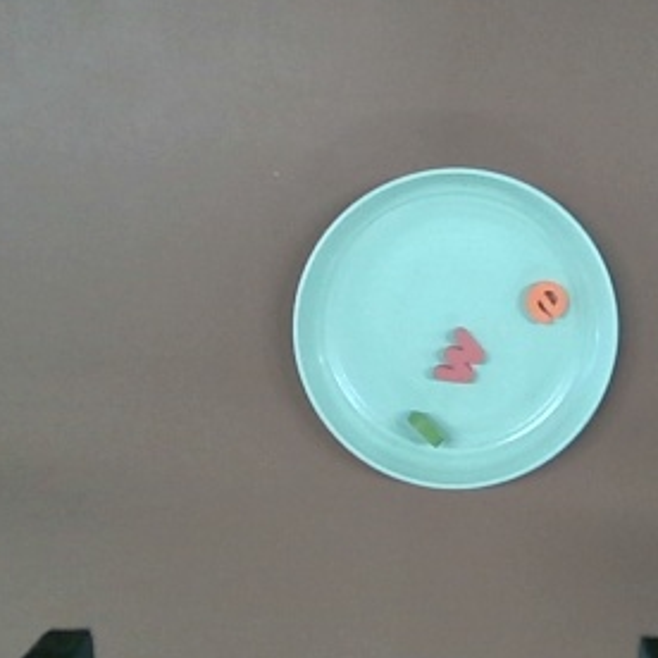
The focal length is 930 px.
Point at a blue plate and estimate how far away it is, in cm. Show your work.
Location: (442, 251)
Opposite edges: (294, 329), (616, 329)
Size in pixels = 616 - 294 = 322 px
Physical size: about 19.7 cm
Distance = focal length * physical size / size in pixels = 930 * 19.7 / 322 = 56.9 cm
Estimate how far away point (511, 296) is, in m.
0.580
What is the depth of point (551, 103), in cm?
56.8
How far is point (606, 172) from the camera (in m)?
0.573
